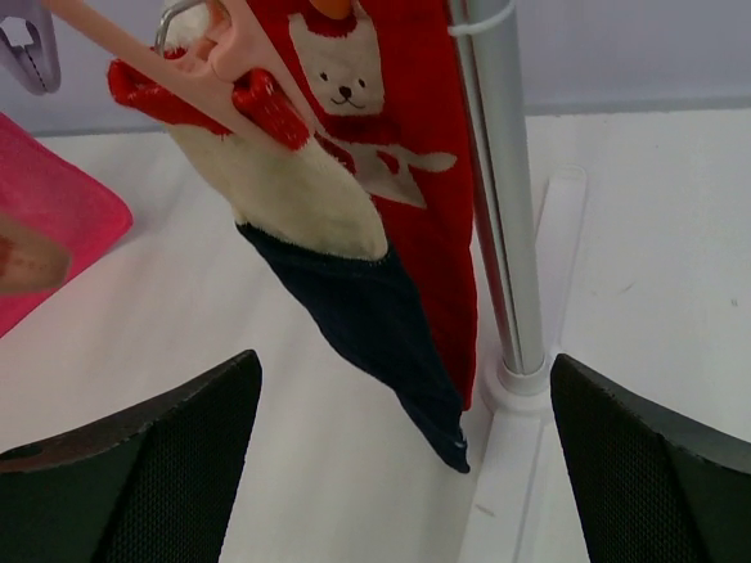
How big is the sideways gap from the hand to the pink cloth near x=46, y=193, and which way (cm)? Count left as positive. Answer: 32.3
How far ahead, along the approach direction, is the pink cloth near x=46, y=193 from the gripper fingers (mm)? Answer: 276
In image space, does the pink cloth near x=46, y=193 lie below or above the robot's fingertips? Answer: above
